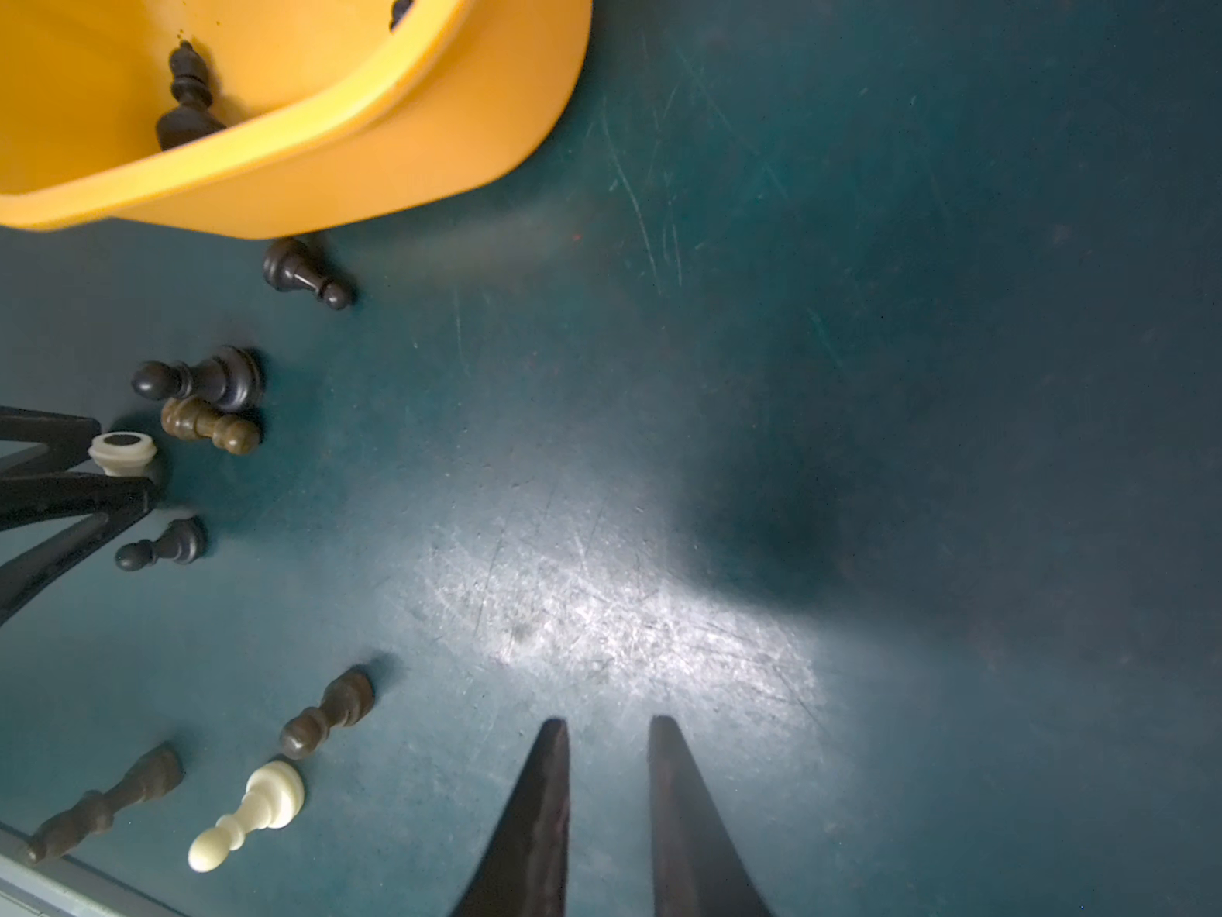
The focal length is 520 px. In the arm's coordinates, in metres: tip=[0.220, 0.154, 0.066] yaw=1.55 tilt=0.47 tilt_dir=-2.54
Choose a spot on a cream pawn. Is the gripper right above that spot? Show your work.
Cream pawn: at (248, 814)
Spot straight below the gripper: (592, 755)
Gap right in the image ≈ -0.139 m
Gap up in the image ≈ -0.075 m
Image right, in the arm's axes = (cos(yaw), sin(yaw)) = (cos(1.55), sin(1.55)) = (0.021, 1.000)
Image up, in the arm's axes = (-sin(yaw), cos(yaw)) = (-1.000, 0.021)
Move = gap right * image right + gap up * image up = -0.139 * (0.021, 1.000) + (-0.075) * (-1.000, 0.021) = (0.072, -0.141) m
New position = tip + move = (0.220, 0.154) + (0.072, -0.141) = (0.292, 0.013) m
Length of the move = sqrt(0.072^2 + (-0.141)^2) = 0.158 m
Lined up (within 0.02 m)? 0.158 >= 0.02, so no
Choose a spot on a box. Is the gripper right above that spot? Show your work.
Box: at (402, 121)
Spot straight below the gripper: (592, 755)
Gap right in the image ≈ -0.038 m
Gap up in the image ≈ 0.108 m
Image right, in the arm's axes = (cos(yaw), sin(yaw)) = (cos(1.55), sin(1.55)) = (0.021, 1.000)
Image up, in the arm's axes = (-sin(yaw), cos(yaw)) = (-1.000, 0.021)
Move = gap right * image right + gap up * image up = -0.038 * (0.021, 1.000) + 0.108 * (-1.000, 0.021) = (-0.109, -0.036) m
New position = tip + move = (0.220, 0.154) + (-0.109, -0.036) = (0.111, 0.118) m
Length of the move = sqrt((-0.109)^2 + (-0.036)^2) = 0.115 m
Lined up (within 0.02 m)? 0.115 >= 0.02, so no
